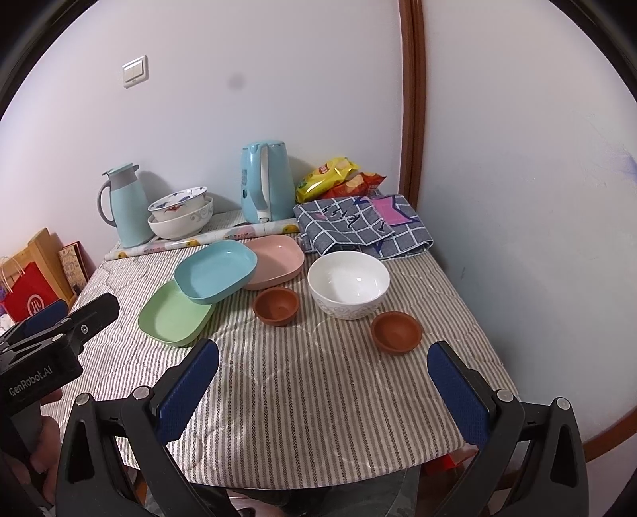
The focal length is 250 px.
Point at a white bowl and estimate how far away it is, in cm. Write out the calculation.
Location: (348, 282)
Endpoints: (309, 285), (389, 285)
Size in the image = 389 − 309 = 80 px
True size ≈ 12.0 cm
Depth = focal length × true size ÷ size in the image = 250 × 12.0 ÷ 80 = 37.5 cm
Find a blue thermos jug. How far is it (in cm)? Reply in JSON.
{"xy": [266, 176], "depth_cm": 53.0}
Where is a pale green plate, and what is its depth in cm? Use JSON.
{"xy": [173, 320], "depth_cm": 36.7}
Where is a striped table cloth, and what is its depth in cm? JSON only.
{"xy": [303, 404], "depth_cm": 27.0}
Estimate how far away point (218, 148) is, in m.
0.60
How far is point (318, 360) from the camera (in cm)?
31.8
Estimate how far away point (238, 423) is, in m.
0.25
